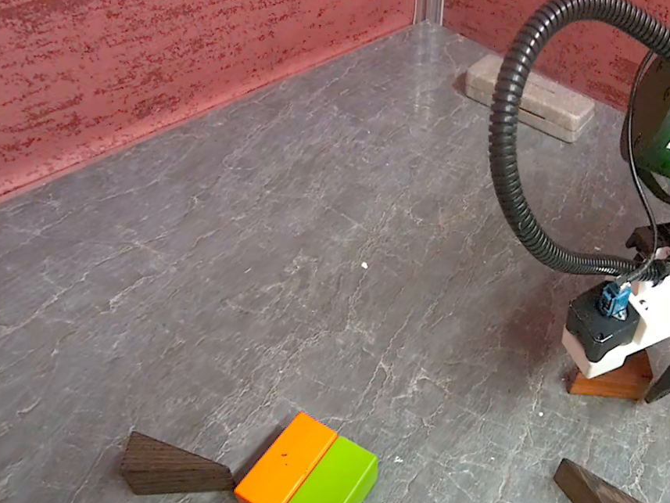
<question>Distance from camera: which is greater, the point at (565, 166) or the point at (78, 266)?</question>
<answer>point at (565, 166)</answer>
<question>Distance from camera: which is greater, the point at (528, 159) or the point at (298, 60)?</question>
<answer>point at (298, 60)</answer>
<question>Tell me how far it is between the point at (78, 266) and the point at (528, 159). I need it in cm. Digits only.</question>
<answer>45.3</answer>
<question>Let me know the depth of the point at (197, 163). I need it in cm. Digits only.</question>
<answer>60.3</answer>
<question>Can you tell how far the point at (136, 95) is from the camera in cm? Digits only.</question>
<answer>64.1</answer>
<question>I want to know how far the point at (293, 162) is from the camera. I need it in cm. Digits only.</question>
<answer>60.2</answer>
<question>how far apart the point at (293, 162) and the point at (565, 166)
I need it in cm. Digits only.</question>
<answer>30.8</answer>
